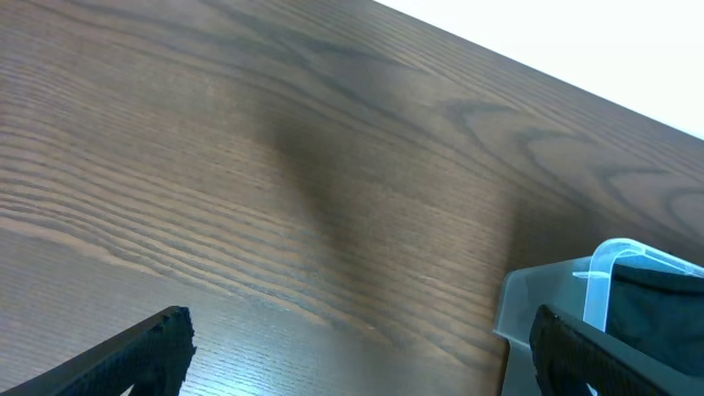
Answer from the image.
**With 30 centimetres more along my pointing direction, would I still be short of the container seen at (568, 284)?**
No

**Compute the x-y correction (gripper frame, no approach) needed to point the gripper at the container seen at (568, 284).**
To center the container seen at (568, 284) on the tool axis, the gripper moves 16.1 centimetres to the right and 10.3 centimetres down.

